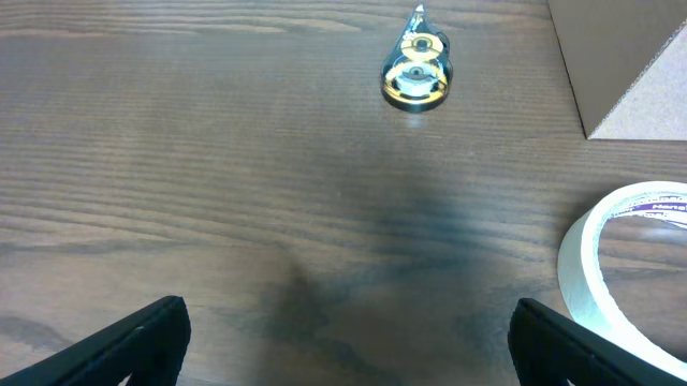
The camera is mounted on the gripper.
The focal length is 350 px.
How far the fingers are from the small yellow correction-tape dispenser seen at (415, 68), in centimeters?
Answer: 18.1 centimeters
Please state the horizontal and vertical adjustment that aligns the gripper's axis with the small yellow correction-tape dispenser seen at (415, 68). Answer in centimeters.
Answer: right: 4.5 centimeters / up: 4.6 centimeters
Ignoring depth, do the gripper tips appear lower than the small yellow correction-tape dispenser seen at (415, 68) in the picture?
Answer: yes
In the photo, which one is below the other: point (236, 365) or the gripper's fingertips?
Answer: point (236, 365)
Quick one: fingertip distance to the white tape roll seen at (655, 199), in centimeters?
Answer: 17.0 centimeters
